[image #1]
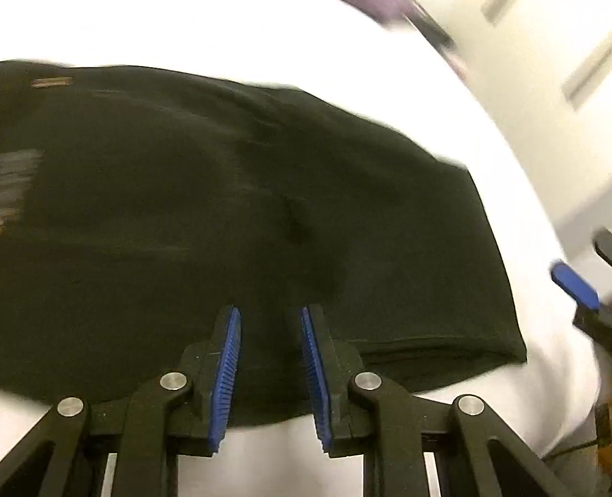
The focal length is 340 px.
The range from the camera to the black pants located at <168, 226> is 190 millimeters.
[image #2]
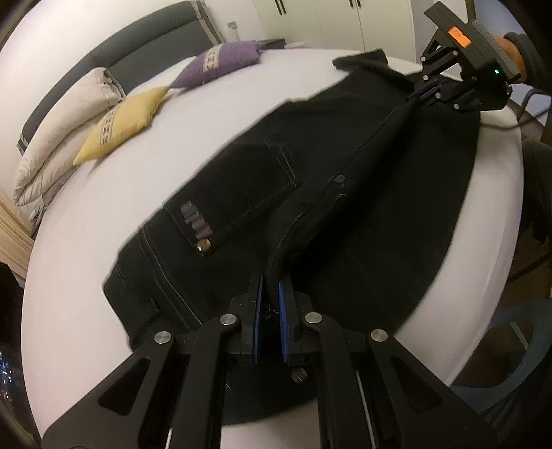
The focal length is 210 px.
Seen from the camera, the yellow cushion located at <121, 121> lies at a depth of 659 millimeters.
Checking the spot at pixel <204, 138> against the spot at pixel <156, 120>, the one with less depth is the spot at pixel <204, 138>.
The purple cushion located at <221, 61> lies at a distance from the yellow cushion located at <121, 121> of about 543 millimeters.
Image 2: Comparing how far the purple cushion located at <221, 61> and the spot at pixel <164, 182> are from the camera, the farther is the purple cushion located at <221, 61>.
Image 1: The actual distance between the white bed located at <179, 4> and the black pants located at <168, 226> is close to 417 millimeters.
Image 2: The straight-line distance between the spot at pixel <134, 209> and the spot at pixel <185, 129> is 292 millimeters.
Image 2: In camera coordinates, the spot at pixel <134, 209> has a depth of 383 millimeters.
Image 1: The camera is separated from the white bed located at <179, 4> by 390 millimeters.
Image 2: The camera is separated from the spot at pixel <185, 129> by 536 millimeters.
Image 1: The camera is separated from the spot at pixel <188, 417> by 69 millimeters.
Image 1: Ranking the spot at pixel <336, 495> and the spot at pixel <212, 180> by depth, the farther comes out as the spot at pixel <212, 180>.
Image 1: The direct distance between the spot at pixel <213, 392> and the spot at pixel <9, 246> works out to 157 millimeters.
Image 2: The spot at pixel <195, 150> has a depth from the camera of 434 millimeters.
